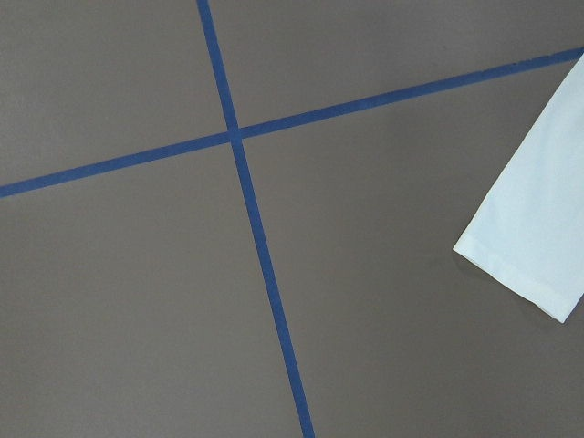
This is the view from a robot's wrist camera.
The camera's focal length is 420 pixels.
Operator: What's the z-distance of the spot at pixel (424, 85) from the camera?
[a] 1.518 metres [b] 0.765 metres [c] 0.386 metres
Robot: [c]
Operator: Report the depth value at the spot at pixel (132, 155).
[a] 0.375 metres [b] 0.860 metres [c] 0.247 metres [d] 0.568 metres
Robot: [a]
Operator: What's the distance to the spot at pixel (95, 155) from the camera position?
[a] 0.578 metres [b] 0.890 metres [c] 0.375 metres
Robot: [c]
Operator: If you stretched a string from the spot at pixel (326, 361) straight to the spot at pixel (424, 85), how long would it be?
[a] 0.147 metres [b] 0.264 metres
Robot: [b]
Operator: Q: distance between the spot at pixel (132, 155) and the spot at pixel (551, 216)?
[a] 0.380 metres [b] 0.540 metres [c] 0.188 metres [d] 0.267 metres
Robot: [a]
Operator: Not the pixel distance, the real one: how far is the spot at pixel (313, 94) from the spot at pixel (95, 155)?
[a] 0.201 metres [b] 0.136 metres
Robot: [a]
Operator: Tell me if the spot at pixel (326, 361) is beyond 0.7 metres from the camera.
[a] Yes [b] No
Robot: [b]
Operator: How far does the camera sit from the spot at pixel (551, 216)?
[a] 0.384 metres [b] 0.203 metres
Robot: [a]
